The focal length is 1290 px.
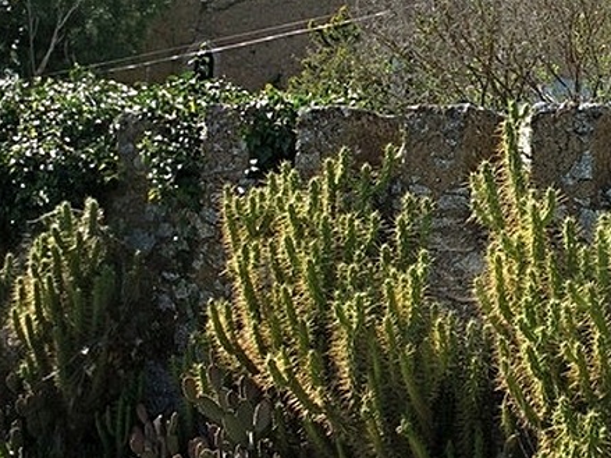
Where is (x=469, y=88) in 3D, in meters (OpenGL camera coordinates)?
(1.63, 1.39, -12.67)

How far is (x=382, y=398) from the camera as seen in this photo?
16.5ft

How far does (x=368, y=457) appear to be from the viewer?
17.0ft

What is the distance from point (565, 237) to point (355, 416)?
112 cm

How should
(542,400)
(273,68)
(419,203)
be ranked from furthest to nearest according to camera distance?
(273,68) > (419,203) > (542,400)

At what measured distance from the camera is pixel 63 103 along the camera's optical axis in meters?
7.79

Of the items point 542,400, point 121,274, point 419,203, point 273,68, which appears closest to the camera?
point 542,400

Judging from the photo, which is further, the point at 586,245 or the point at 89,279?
the point at 89,279

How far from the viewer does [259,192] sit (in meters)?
5.83

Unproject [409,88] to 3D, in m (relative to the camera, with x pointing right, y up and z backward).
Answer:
(1.08, 1.46, -13.34)

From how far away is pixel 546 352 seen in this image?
4468mm

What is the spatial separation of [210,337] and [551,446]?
76.0 inches

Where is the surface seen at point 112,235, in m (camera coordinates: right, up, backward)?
(-1.02, -0.03, -6.93)

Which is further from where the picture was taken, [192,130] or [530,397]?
[192,130]

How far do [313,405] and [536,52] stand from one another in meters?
7.92

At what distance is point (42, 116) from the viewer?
304 inches

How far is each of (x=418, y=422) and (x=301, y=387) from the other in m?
0.50

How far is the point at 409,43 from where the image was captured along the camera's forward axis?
1361 cm

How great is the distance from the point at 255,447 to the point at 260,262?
2.59 feet

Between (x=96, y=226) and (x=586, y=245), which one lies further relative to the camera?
(x=96, y=226)

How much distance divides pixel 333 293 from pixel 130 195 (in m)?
2.34

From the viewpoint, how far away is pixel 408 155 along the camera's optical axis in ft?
20.0

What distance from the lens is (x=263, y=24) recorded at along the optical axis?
2586 centimetres
